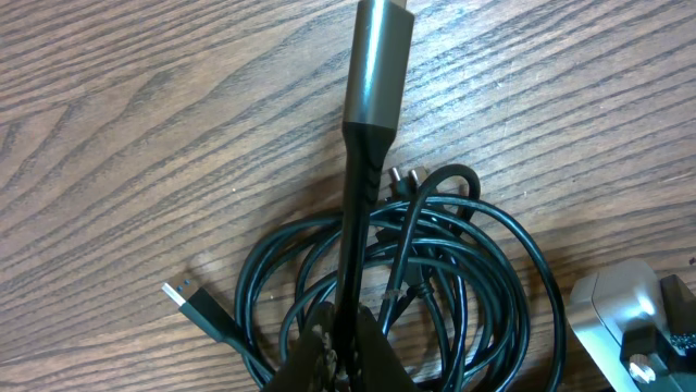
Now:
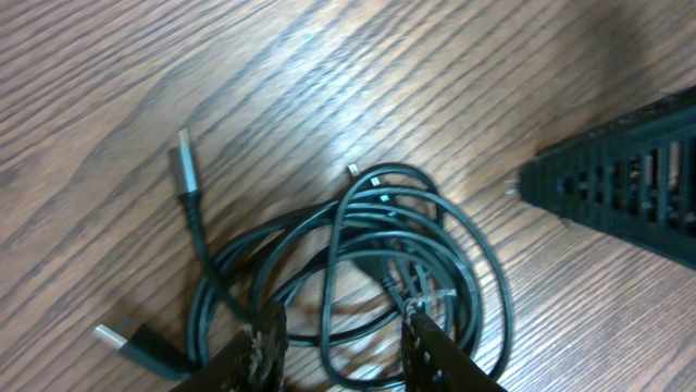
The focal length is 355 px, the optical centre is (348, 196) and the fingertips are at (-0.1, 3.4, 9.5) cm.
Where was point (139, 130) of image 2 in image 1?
[278, 63]
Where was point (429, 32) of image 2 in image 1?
[595, 36]
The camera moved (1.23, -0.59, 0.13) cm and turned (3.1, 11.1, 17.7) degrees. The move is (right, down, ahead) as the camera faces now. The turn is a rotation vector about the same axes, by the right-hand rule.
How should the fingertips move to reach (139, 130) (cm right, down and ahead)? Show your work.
Same point in image 1: (278, 63)
Lens distortion: small
With the camera's turn undone = (278, 63) rotated by (-3.1, -11.1, -17.7) degrees = (168, 115)
Parallax in x = 168 - 139 = 29 px
Pixels from centre = 168 - 348 = -180 px
Depth = (focal length × move right - pixels from centre × move ahead) / parallax = (355 × 1.23 - (-180) × 0.13) / 29 = (436.65 - (-23.4)) / 29 = 460.05 / 29 = 15.9 cm
Right of the camera = (x - centre x) × depth / focal length = (139 - 348) × 15.9 / 355 = -9.4 cm
Down from the camera = (y - centre y) × depth / focal length = (130 - 196) × 15.9 / 355 = -3.0 cm
From the fingertips = (right, down, depth) - fingertips = (-9.4, -3.0, 15.9) - (-0.1, 3.4, 9.5) = (-9.3, -6.4, 6.4) cm
Would the fingertips close on that exact spot? no
